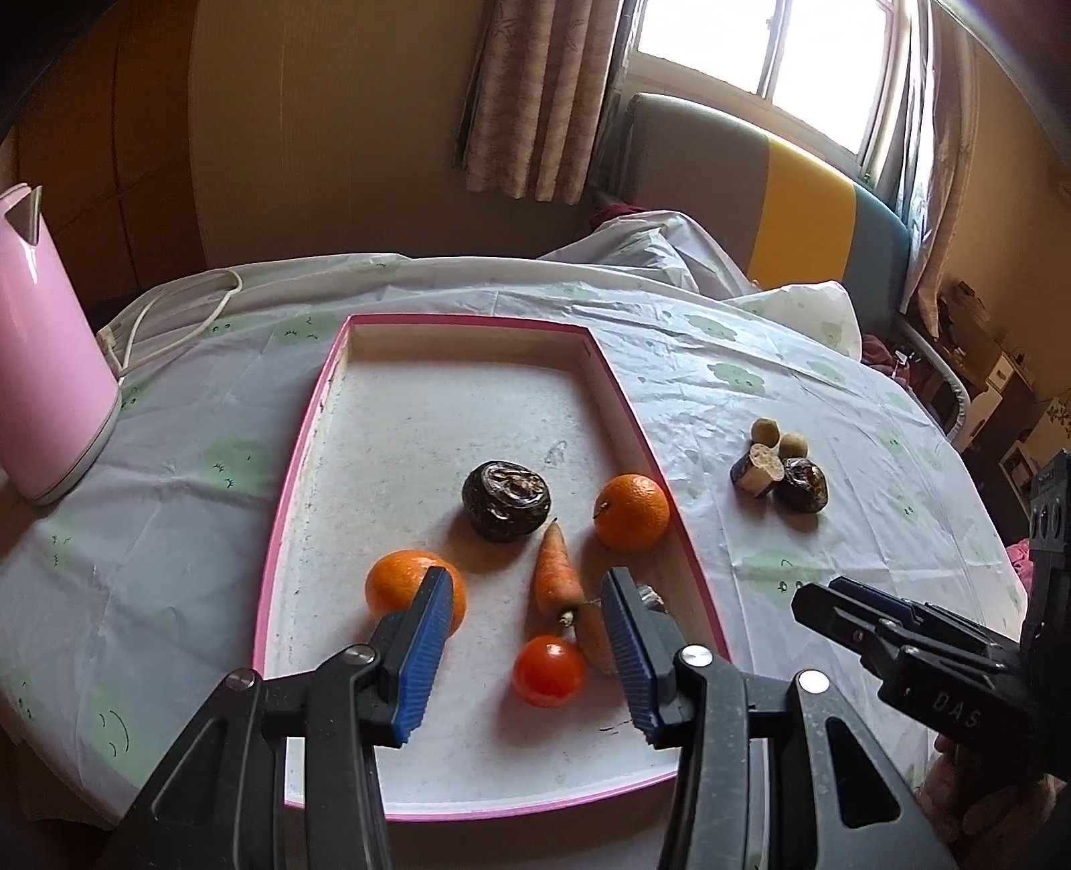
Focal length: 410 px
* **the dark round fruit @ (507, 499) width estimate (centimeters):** 4.1
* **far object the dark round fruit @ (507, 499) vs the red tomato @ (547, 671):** dark round fruit
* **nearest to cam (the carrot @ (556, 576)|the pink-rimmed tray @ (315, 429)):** carrot
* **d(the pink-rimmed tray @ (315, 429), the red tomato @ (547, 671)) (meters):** 0.173
